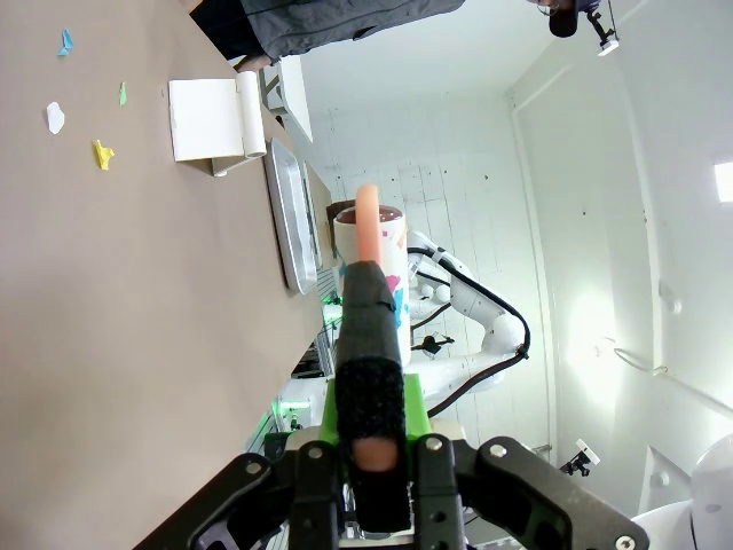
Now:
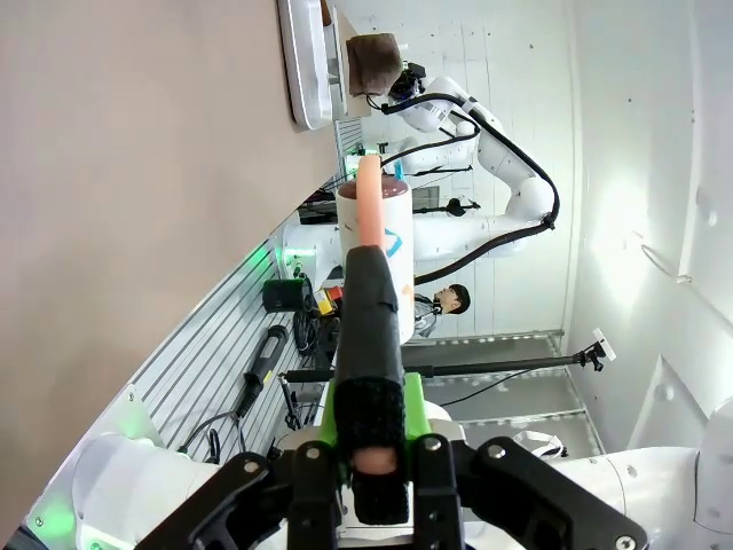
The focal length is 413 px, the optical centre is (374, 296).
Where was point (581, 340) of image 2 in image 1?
[568, 452]
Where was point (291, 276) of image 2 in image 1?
[288, 429]
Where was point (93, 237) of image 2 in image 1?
[157, 408]
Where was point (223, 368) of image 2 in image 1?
hidden
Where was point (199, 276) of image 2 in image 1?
[231, 436]
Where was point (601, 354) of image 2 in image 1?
[586, 461]
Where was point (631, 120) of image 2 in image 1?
[587, 232]
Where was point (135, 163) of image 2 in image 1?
[180, 342]
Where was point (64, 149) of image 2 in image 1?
[131, 333]
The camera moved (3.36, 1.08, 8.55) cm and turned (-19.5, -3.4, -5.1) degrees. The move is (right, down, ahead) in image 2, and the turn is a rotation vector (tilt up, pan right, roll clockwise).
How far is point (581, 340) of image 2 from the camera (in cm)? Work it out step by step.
In image 1: (568, 452)
Lens distortion: too large to triangulate
Depth by eye ≈ 384.6 cm
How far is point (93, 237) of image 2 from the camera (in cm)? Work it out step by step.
In image 1: (157, 408)
Lens distortion: too large to triangulate
Depth by eye ≈ 25.1 cm
